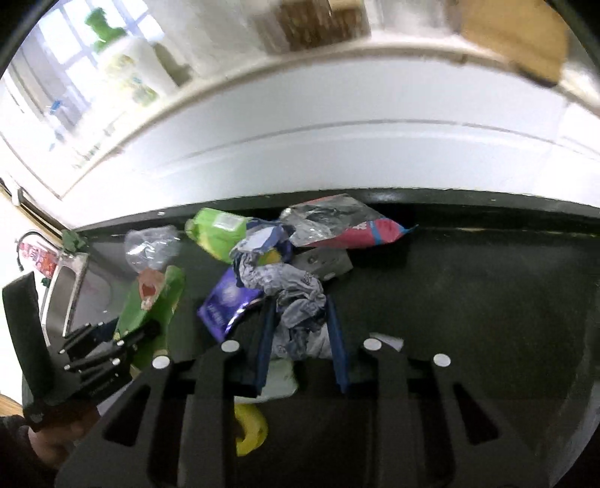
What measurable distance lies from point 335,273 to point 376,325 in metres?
0.062

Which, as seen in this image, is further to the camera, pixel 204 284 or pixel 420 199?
pixel 204 284

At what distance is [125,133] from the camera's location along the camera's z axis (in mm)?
185

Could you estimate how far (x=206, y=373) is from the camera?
6.2cm

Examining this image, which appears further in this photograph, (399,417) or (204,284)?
(204,284)

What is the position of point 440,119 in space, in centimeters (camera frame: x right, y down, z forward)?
(10.1, -9.3, 12.6)

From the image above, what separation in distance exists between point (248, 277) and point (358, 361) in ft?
0.237

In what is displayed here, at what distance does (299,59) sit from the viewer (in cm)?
11.2

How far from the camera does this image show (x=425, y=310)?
0.583 ft

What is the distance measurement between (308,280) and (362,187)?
128 millimetres

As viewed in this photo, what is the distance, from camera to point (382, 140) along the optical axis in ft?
0.521

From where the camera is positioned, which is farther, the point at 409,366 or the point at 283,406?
the point at 283,406

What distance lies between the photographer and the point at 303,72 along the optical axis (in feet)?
0.395

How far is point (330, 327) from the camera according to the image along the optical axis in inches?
3.91

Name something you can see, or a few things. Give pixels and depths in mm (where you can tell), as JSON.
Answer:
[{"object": "steel sink", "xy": [66, 285]}, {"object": "yellow tape ring", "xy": [249, 432]}, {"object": "bottle", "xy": [131, 75]}, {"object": "crumpled grey-blue wrapper", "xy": [296, 297], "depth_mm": 117}]

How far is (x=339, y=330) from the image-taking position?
0.090 meters

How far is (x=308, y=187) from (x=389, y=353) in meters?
0.180

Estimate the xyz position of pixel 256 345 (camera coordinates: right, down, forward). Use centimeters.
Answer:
(-1.8, 3.8, 8.3)
